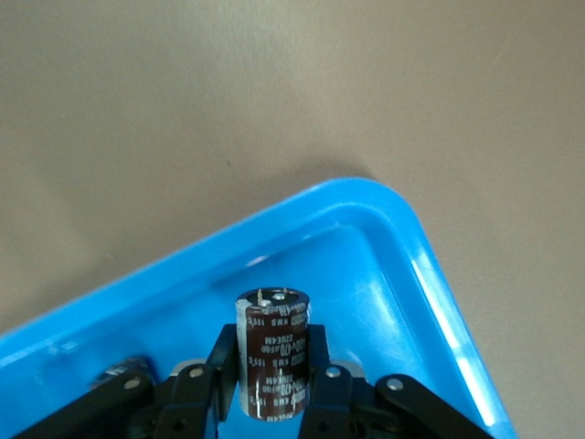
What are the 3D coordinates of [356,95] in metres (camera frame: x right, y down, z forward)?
(0.034, -0.070, 0.194)

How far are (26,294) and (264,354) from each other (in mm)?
170

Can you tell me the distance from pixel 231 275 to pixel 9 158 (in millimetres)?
148

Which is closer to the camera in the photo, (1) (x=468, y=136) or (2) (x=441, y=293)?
(2) (x=441, y=293)

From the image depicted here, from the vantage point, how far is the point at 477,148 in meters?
0.192

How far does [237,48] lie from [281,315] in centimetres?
14.8

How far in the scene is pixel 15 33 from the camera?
20.1 cm

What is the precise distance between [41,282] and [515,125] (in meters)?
0.287

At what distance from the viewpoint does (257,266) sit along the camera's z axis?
0.660 ft

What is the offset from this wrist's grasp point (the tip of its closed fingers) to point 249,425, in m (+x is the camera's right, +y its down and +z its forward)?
(-0.017, 0.058, 0.046)

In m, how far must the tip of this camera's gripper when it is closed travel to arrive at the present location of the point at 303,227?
0.063

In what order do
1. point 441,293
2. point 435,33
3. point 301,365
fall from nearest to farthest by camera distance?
1. point 301,365
2. point 441,293
3. point 435,33

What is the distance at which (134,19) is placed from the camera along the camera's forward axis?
197 mm

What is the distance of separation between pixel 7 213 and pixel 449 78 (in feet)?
0.871

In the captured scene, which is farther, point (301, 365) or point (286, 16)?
point (286, 16)

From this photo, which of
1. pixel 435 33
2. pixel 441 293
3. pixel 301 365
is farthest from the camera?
pixel 435 33

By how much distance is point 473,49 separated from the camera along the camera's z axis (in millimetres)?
189

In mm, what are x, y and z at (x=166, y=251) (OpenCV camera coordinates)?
(-75, 16, 206)

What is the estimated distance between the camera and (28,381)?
20.6 cm

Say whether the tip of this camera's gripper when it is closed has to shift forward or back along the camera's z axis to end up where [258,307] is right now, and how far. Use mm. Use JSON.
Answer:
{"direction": "back", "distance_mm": 31}

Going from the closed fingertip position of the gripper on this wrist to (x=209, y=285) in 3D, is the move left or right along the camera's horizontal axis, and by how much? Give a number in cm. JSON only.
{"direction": "left", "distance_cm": 3.9}

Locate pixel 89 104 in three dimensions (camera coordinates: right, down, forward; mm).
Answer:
(-118, -68, 202)

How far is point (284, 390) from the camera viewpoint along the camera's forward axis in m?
0.135

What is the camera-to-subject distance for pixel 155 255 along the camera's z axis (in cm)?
20.6

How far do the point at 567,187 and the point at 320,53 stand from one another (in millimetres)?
153

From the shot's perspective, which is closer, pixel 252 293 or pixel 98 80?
pixel 252 293

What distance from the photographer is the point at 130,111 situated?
201 millimetres
